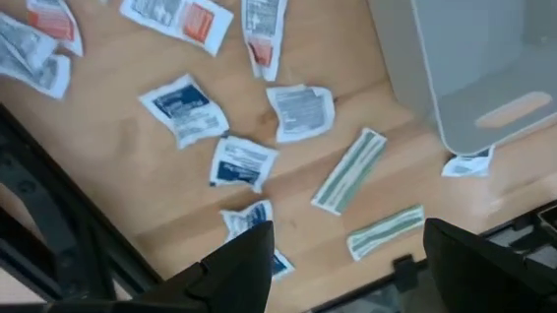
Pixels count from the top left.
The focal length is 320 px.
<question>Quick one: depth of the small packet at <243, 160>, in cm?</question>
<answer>26.2 centimetres</answer>
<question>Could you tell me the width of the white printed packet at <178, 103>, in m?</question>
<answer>0.045 metres</answer>
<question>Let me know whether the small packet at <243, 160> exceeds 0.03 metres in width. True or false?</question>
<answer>true</answer>
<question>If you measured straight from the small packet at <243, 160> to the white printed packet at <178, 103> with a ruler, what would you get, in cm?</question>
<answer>6.5 centimetres</answer>
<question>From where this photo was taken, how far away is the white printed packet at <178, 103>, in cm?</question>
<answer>22.8 centimetres</answer>
